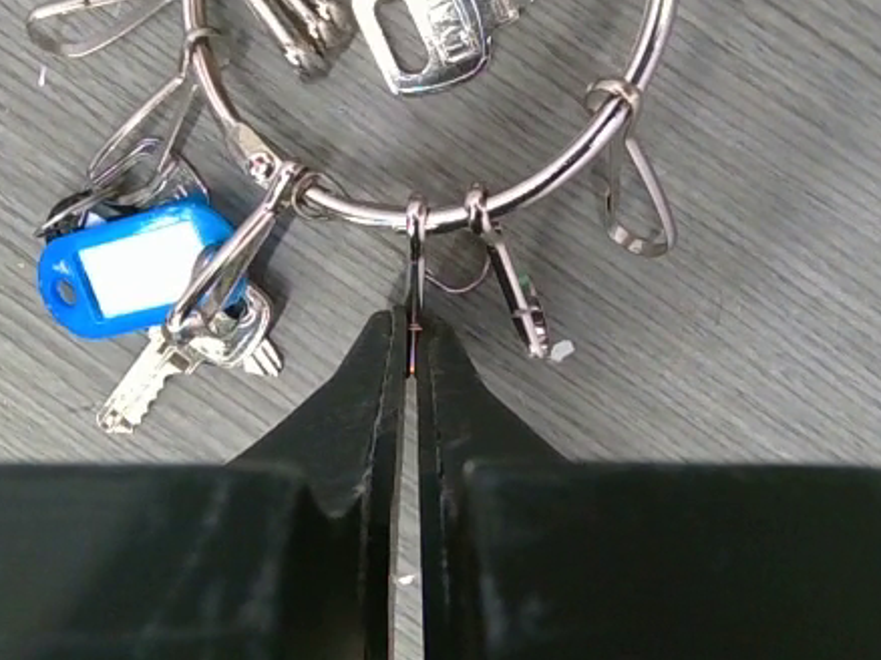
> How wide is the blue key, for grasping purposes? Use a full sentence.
The physical width of the blue key comes out to 2.1 centimetres.
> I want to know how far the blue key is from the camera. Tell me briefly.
The scene depth at the blue key is 15.0 centimetres.
